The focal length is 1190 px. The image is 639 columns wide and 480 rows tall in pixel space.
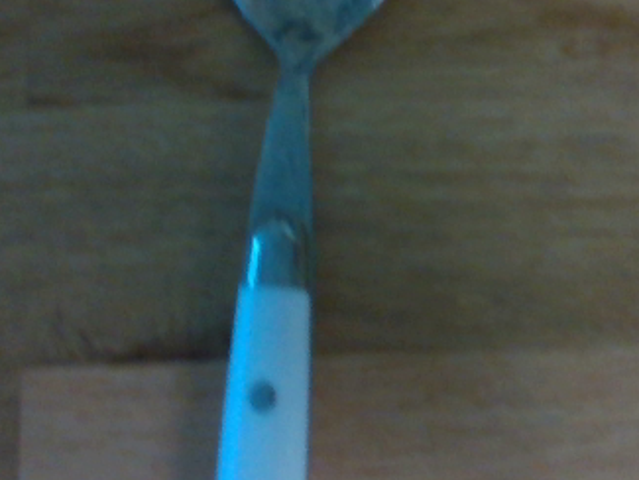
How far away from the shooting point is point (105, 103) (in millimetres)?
243

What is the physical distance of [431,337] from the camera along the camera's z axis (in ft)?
0.746

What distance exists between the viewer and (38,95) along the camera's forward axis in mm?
245

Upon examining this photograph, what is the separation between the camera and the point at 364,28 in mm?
240

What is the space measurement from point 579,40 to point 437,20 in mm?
29

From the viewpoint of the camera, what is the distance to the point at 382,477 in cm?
22.3

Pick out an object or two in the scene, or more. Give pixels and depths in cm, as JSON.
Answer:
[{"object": "spoon", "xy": [284, 142], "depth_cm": 22.9}]

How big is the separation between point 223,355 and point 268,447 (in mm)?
34

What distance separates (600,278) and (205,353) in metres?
0.077

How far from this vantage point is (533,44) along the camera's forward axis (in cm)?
23.6

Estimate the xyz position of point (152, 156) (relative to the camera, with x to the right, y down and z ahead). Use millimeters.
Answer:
(-33, -17, 240)

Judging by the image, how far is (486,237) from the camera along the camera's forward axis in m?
0.230

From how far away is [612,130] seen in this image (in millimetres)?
231

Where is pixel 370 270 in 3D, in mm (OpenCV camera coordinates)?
(10, 6, 231)

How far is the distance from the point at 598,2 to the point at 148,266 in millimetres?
104
